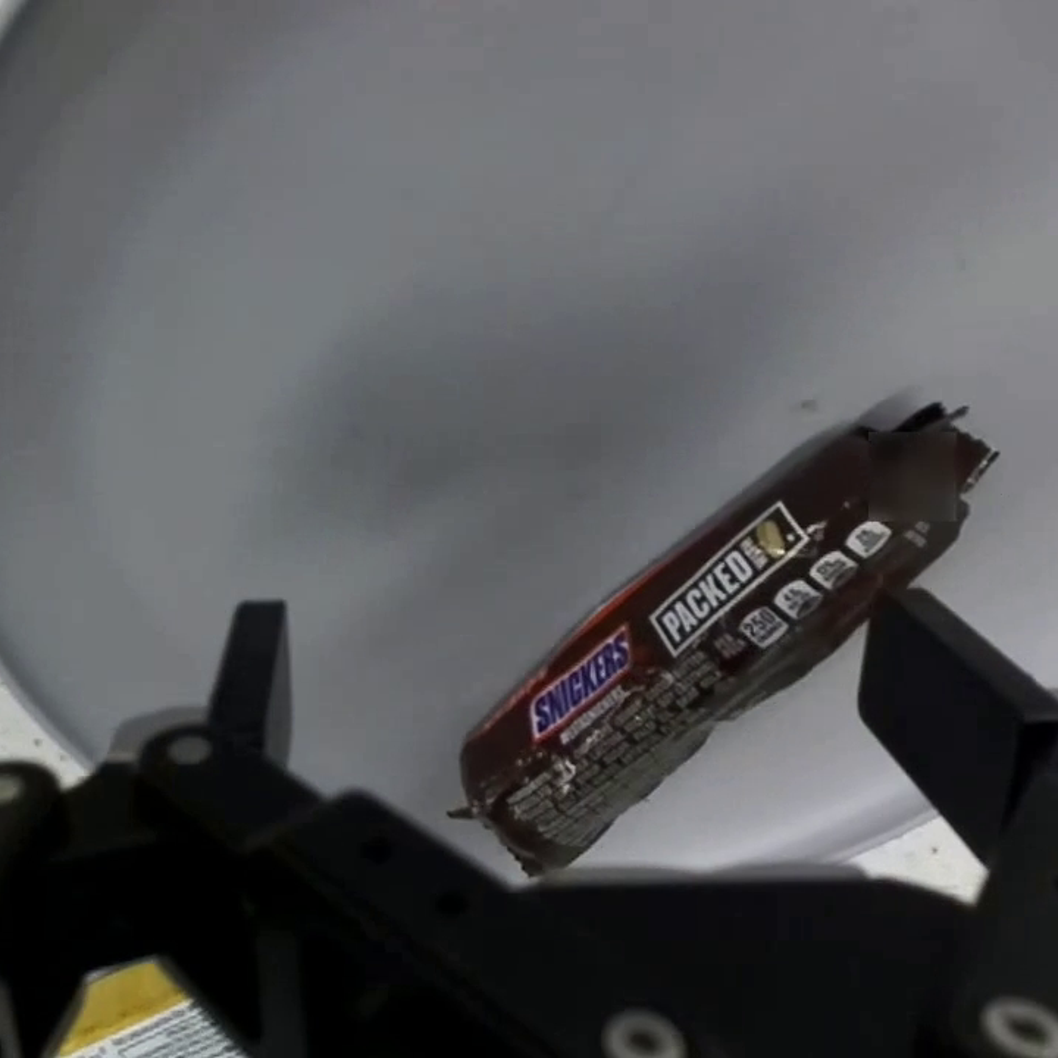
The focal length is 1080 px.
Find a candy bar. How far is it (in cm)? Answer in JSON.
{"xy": [719, 634], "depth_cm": 21.6}
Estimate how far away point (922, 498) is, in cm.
20.3
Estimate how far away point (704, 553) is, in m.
0.222
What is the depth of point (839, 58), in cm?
18.5
